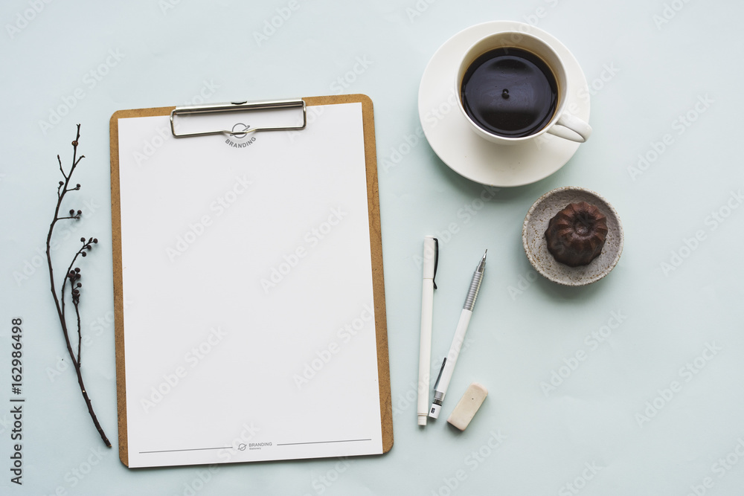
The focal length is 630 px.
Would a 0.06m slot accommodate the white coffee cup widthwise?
No

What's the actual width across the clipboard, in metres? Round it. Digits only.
0.23

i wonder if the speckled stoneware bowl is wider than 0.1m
No

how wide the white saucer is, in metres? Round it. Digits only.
0.14

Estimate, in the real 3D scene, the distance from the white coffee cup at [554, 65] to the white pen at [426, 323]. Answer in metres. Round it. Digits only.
0.23

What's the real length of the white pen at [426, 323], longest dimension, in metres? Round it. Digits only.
0.16

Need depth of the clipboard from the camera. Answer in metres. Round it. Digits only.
0.53

